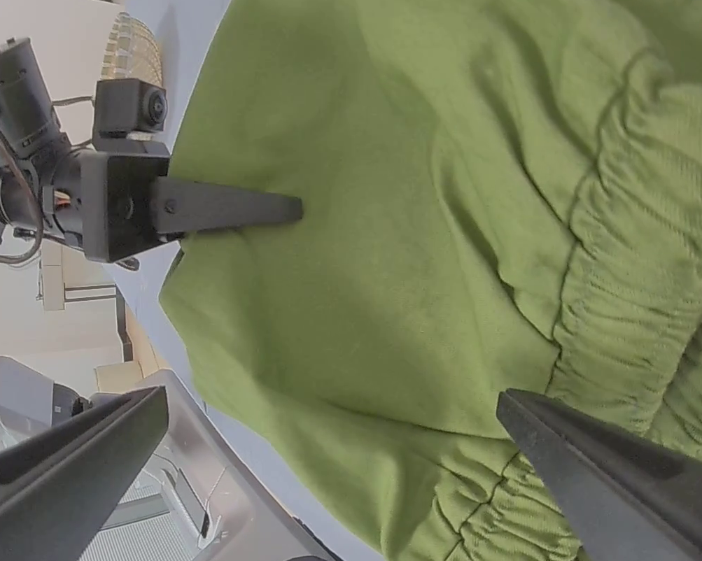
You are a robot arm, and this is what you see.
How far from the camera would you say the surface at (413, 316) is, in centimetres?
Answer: That's 14.2 cm.
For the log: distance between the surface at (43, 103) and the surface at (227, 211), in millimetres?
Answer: About 134 mm.
